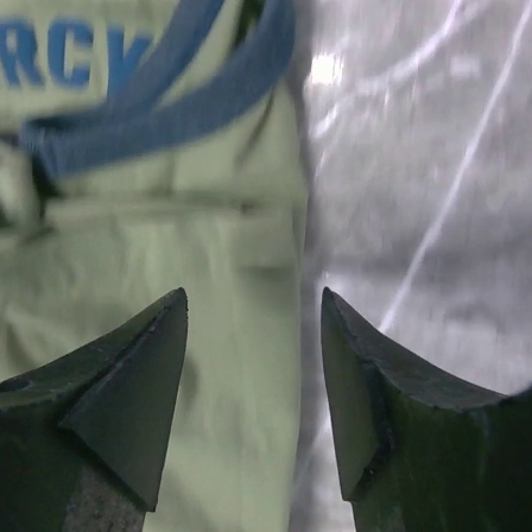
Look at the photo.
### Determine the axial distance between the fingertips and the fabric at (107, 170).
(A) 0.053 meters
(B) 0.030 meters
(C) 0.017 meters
A

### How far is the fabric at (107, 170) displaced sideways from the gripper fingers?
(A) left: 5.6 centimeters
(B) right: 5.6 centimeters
A

